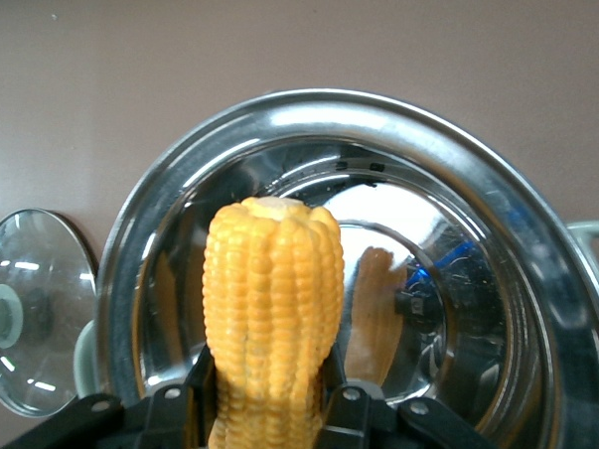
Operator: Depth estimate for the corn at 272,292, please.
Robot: 0.114 meters
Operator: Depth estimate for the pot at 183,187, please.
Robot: 0.206 meters
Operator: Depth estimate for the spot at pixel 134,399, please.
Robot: 0.218 meters
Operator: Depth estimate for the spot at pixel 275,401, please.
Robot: 0.122 meters
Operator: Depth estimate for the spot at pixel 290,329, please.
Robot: 0.117 meters
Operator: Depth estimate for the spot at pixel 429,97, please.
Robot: 0.274 meters
